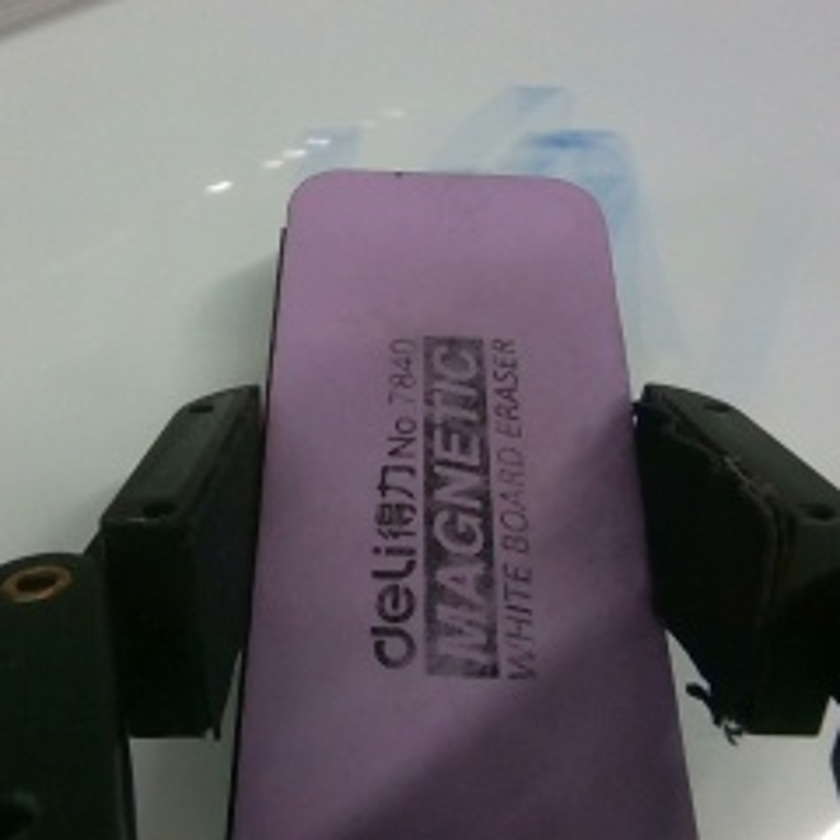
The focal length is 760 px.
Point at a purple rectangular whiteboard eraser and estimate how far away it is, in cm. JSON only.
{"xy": [456, 715], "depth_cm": 7.7}
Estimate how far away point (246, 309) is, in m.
0.145
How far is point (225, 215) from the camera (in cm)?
15.5
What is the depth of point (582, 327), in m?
0.100
